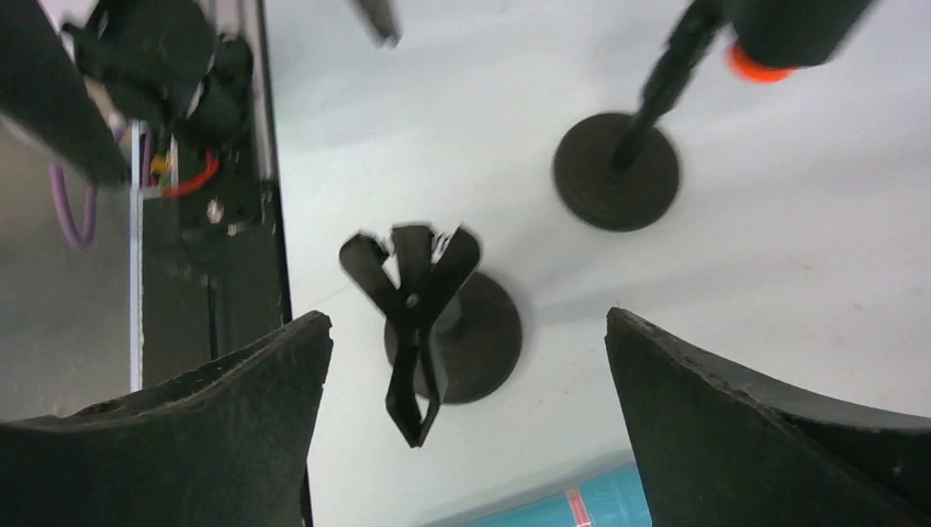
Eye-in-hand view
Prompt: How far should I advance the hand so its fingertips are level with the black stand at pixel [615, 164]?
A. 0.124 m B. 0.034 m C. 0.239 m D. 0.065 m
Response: C

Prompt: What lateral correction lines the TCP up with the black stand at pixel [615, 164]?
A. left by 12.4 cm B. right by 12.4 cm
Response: B

